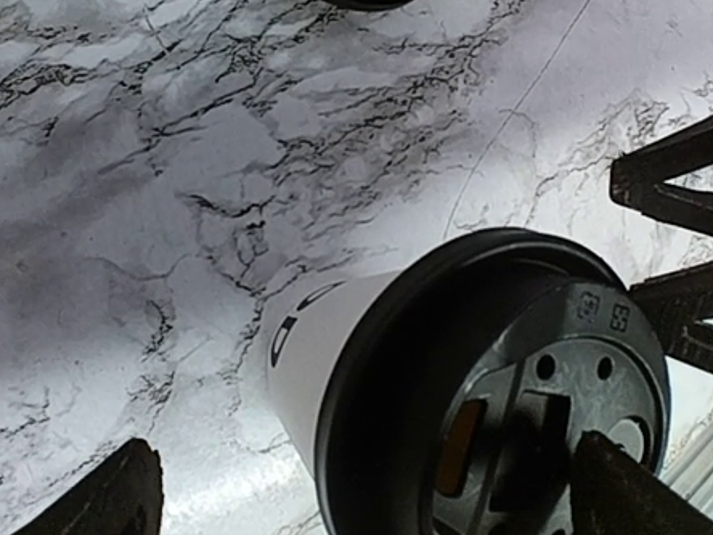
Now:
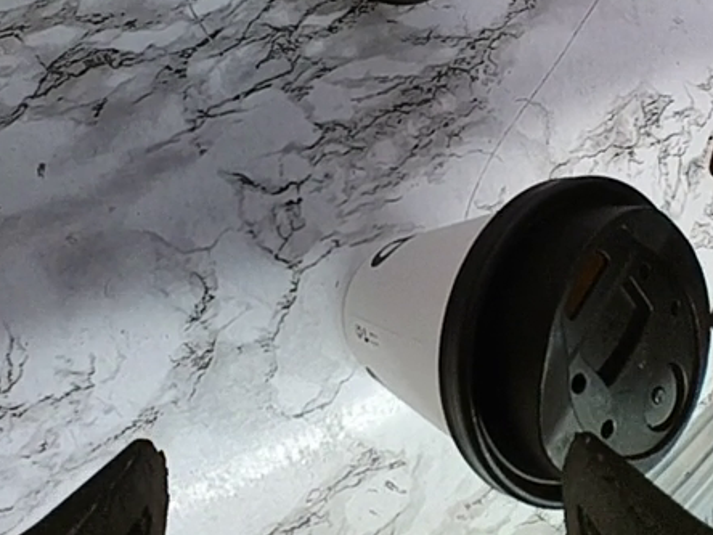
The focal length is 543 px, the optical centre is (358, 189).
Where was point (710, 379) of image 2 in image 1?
[708, 402]
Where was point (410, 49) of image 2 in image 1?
[383, 58]
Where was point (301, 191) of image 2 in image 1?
[263, 214]
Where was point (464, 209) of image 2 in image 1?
[443, 230]
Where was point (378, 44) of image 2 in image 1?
[348, 54]
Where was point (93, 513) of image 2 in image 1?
on the gripper
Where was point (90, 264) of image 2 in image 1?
[42, 292]
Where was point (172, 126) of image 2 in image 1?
[126, 145]
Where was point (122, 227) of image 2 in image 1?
[75, 253]
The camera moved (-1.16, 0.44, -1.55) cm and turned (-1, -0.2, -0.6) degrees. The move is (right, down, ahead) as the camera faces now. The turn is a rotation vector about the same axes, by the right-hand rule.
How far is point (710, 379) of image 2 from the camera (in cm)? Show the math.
Match in image 1: (708, 402)
Lens distortion: too large to triangulate
Estimated depth ≈ 31.2 cm
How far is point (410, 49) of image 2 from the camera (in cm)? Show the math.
Match in image 1: (383, 58)
Lens distortion: small
With the camera's turn undone = (383, 58) rotated by (1, 0.2, 0.6) degrees = (386, 48)
Parallax in x = 386 - 410 = -24 px
Pixels from centre = 386 - 358 = 28 px
Depth = (focal length * move right - pixels from centre * move ahead) / parallax = (543 * (-1.16) - 28 * (-1.55)) / (-24) = (-629.88 - (-43.4)) / (-24) = -586.48 / (-24) = 24.4 cm
